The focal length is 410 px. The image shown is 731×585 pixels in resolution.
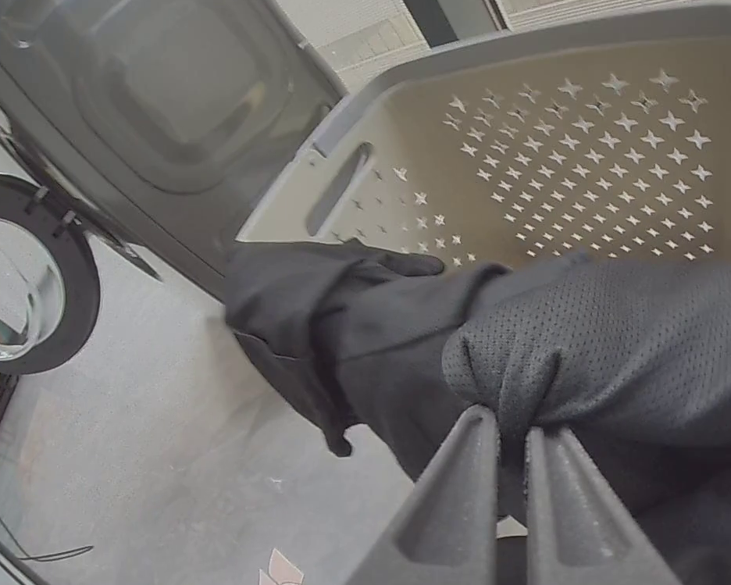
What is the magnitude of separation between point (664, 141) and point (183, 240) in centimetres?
56.2

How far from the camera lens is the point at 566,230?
0.377 metres

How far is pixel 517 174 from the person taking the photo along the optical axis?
35.8cm

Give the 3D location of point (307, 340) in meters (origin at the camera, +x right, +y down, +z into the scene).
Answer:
(-0.031, 0.025, 0.226)

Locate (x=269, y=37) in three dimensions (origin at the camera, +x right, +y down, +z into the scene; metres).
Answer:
(-0.175, -0.382, 0.573)

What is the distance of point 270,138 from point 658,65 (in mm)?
549

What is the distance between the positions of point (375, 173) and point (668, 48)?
0.300m

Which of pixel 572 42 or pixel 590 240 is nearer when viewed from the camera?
pixel 572 42

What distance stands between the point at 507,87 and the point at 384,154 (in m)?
0.157

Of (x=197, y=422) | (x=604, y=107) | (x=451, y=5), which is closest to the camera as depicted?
(x=604, y=107)

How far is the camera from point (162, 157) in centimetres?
51.2

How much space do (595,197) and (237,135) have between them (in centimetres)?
49.4

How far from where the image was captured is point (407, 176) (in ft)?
1.423

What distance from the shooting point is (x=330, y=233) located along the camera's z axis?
1.308 feet

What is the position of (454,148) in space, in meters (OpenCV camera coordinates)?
(0.085, -0.144, 0.386)

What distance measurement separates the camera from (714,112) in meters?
0.177

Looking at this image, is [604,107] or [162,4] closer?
[604,107]

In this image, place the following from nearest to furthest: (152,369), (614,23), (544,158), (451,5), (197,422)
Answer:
(614,23)
(544,158)
(451,5)
(197,422)
(152,369)

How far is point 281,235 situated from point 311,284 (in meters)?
0.144

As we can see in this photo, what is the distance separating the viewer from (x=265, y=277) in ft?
0.840

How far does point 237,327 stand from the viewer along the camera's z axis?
10.49 inches

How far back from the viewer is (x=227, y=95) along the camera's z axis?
554mm

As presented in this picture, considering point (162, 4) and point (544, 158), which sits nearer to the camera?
point (544, 158)
